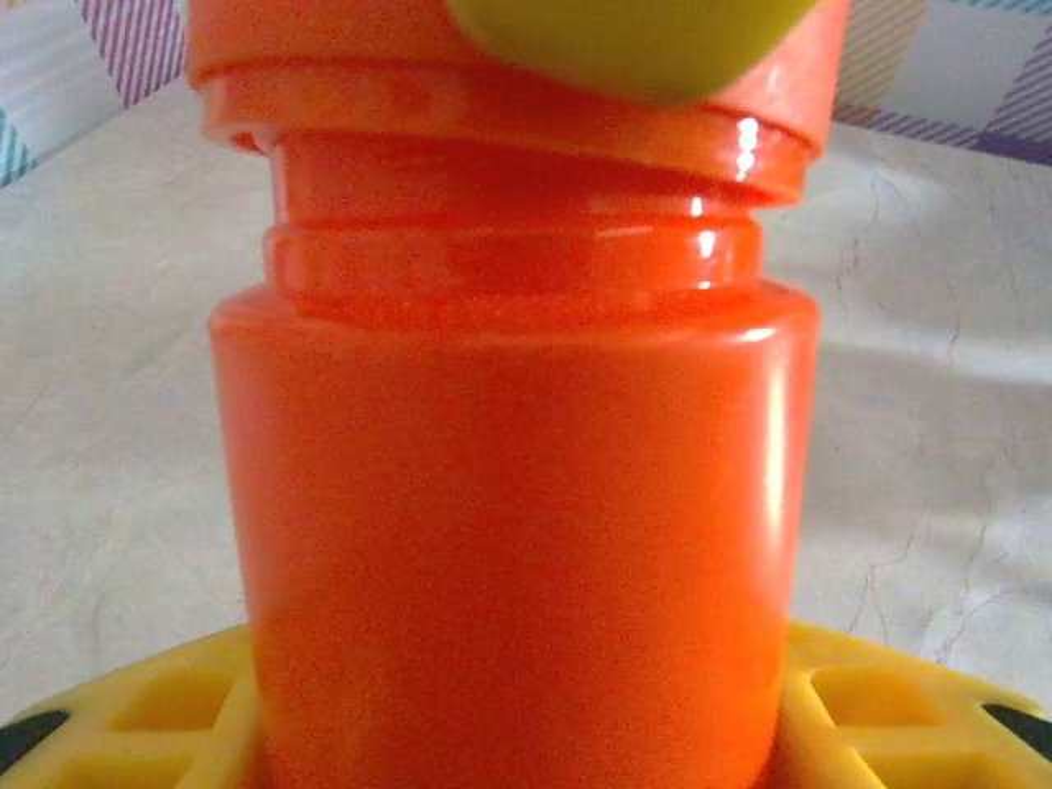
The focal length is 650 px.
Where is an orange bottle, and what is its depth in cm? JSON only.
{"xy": [513, 369], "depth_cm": 4.4}
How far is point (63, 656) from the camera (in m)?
0.235
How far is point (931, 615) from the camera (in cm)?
25.6
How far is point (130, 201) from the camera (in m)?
0.413
